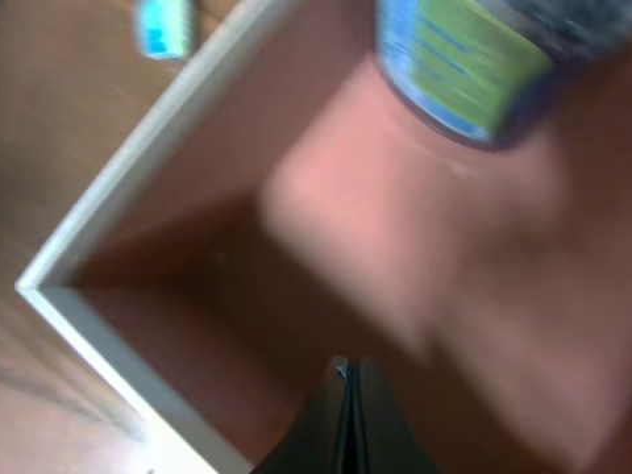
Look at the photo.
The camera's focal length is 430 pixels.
Has the spot at pixel 242,148 got more than 10 inches of space between it and the camera?
no
How far into the scene is the spot at pixel 325,142, counting from the camera?
around 8.0 inches
Which is further into the scene, the spot at pixel 62,257 or the spot at pixel 173,291?
the spot at pixel 173,291
